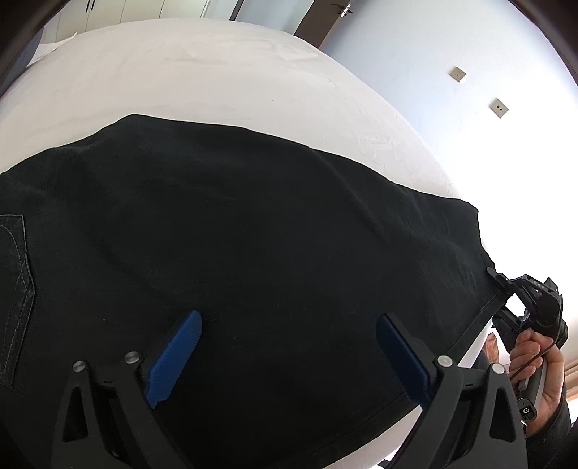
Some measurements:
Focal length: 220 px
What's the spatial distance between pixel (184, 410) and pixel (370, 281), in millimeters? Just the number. 152
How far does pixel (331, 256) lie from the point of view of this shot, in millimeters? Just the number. 157
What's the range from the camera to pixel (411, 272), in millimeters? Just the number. 185
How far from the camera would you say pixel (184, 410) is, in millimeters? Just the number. 81
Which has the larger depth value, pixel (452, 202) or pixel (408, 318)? pixel (452, 202)
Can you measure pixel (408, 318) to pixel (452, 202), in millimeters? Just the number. 248
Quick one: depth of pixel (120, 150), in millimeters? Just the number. 128
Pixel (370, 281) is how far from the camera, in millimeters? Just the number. 162
